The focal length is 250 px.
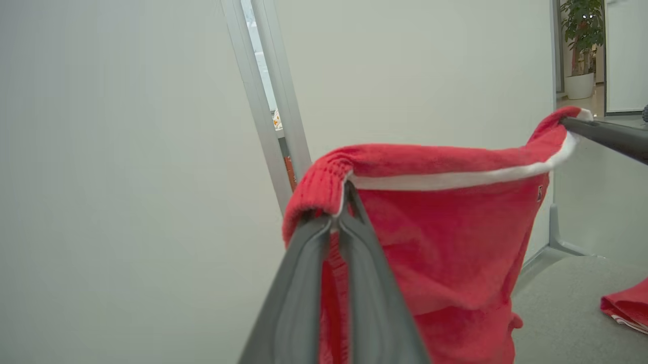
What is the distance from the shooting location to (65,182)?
328 millimetres

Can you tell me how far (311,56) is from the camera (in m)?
0.43

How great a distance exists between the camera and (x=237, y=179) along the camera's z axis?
16.61 inches

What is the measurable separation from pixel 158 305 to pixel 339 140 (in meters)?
0.43

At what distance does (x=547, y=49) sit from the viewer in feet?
2.36

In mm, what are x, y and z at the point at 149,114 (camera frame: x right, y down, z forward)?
(-257, -87, 356)

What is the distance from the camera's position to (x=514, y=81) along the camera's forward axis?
67.1 centimetres

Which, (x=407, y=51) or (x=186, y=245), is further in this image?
(x=407, y=51)

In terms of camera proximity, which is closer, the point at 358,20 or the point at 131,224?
the point at 131,224

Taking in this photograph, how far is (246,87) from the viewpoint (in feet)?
1.30

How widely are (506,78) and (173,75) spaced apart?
0.79m

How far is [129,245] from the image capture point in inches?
14.66

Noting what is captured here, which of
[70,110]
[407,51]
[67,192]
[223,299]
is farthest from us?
[407,51]

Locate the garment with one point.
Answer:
[456,237]

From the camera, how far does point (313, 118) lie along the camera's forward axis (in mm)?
453

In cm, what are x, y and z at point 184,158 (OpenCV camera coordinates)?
(-22.0, -2.4, 38.5)

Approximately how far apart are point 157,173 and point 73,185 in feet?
0.36

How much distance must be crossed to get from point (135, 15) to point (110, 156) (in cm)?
20.0
